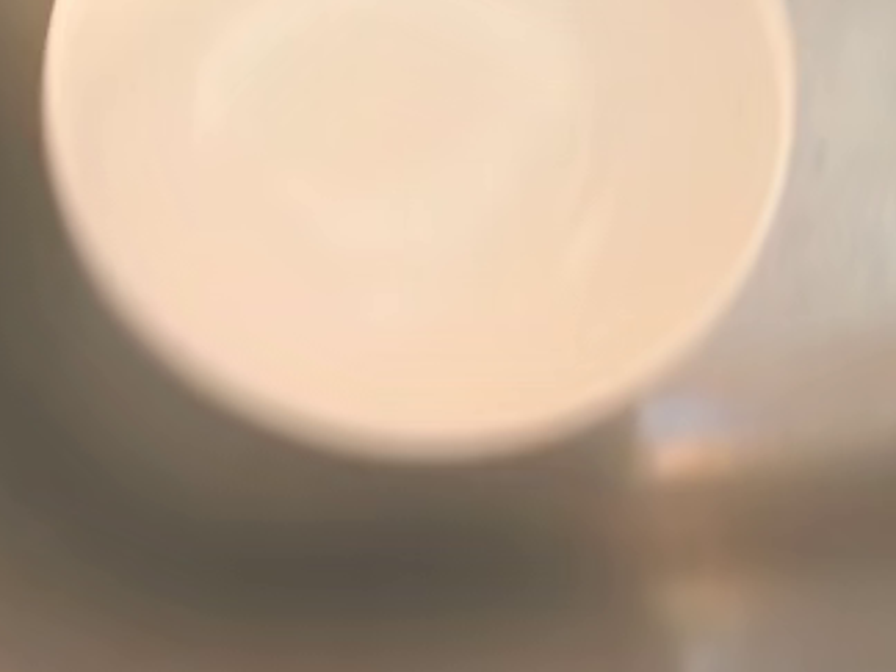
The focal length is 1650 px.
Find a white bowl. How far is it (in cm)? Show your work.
Pixel: (424, 67)
Endpoints: (49, 50), (790, 143)
Size in the image = √((790 - 49)² + (143 - 50)²) = 747 px
Actual size ≈ 15.0 cm
Distance = focal length × actual size / size in the image = 1650 × 15.0 / 747 = 33.1 cm
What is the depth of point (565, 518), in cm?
42.2
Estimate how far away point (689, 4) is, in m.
0.338
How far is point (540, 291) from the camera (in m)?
0.341
